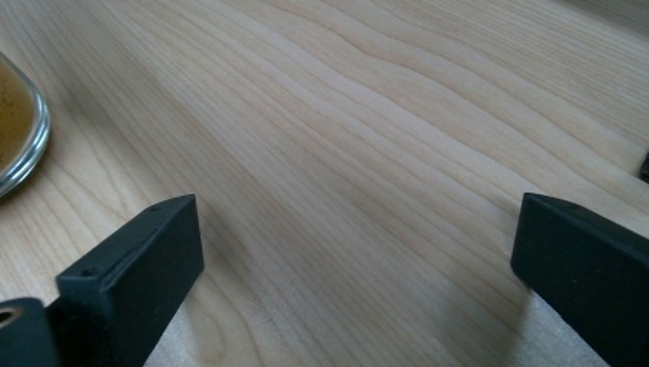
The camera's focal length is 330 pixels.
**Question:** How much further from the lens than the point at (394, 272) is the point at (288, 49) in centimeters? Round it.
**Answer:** 4 cm.

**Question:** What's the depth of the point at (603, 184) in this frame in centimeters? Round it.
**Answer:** 12 cm.

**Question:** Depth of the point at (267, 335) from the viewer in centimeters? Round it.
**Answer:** 9 cm.

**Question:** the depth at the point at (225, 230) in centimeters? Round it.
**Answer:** 11 cm.

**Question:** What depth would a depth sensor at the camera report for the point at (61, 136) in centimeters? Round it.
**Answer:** 12 cm.

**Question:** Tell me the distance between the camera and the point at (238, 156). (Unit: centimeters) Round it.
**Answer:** 12 cm.

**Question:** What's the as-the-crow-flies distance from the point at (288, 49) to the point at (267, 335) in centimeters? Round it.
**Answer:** 11 cm.

